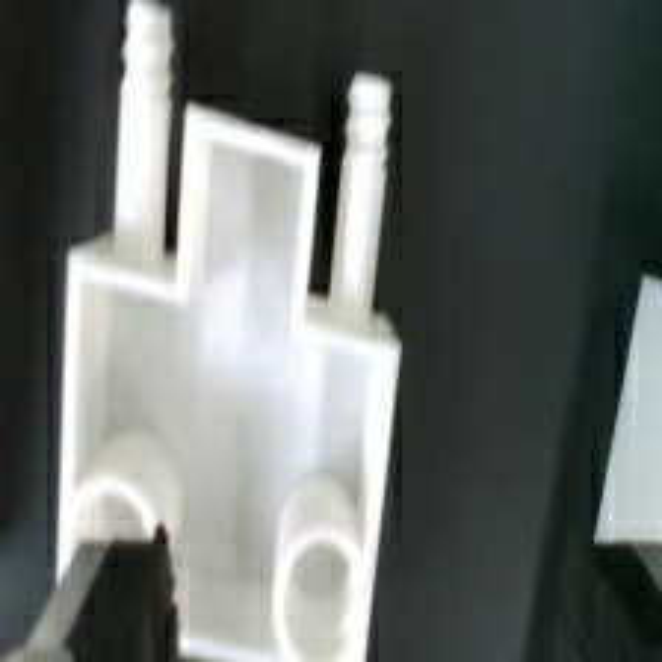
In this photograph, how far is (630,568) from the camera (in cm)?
7.3

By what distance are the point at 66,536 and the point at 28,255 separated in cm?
5.9

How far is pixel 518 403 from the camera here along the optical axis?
0.604 ft

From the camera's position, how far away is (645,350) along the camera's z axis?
17.9cm

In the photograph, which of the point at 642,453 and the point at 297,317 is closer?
the point at 297,317

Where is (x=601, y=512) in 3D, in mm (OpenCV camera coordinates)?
(108, 43, 191)

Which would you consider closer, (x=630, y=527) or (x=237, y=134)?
(x=237, y=134)

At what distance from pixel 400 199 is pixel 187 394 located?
8.8cm

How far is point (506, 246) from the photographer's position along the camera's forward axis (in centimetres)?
17.7

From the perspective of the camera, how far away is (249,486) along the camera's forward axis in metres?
0.18

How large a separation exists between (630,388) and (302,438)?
0.13 metres

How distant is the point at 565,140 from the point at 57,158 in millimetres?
181

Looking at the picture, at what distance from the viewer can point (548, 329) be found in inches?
7.15

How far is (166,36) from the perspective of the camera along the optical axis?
147 mm

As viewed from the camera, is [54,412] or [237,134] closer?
[237,134]

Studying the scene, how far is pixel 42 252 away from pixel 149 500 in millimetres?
65

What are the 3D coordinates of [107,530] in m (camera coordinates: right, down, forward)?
(-0.083, 0.042, 0.170)

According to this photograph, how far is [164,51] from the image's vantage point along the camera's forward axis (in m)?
0.15

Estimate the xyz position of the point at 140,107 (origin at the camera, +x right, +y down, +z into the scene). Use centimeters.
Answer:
(-5.9, -3.7, 14.2)

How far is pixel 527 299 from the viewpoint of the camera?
0.18 metres

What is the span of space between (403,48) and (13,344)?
0.15m
